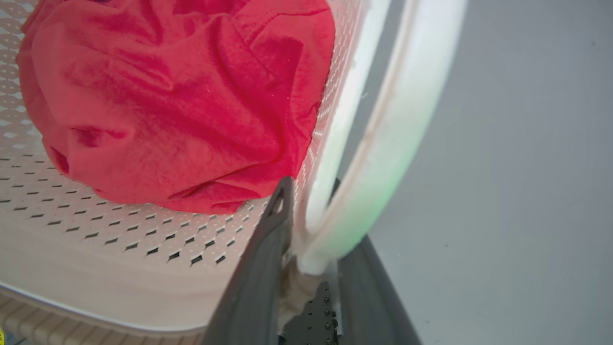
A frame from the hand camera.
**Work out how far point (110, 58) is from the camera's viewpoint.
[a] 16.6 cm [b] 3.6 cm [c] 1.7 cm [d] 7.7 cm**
[a] 16.6 cm

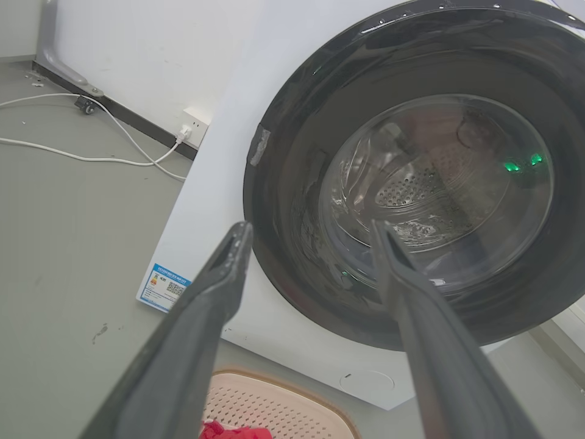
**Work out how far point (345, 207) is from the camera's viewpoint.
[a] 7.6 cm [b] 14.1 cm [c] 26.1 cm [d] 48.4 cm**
[d] 48.4 cm

